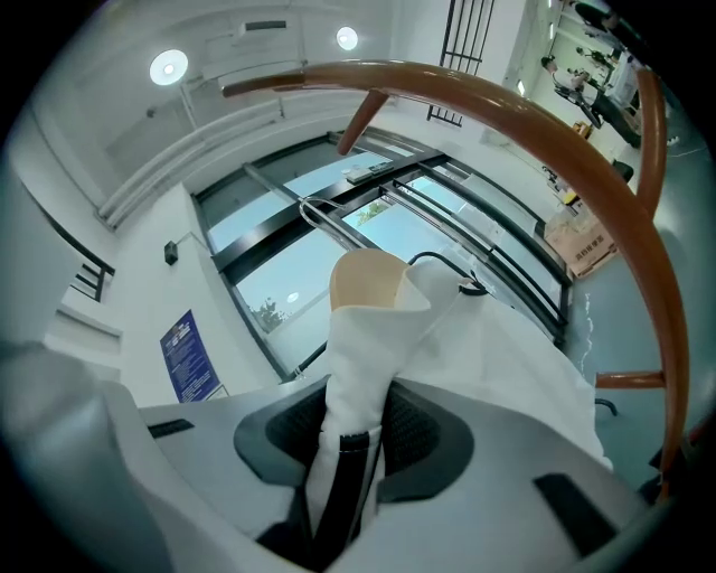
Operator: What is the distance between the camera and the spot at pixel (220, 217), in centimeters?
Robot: about 153.9 cm
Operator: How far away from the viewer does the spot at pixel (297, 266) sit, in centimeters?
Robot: about 124.1 cm
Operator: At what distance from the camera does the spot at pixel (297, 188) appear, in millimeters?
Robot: about 1765 mm
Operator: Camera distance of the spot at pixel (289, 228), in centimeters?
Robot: about 129.6 cm
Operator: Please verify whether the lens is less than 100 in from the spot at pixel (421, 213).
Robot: yes
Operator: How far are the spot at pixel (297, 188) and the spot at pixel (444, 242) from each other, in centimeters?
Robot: about 172.1 cm
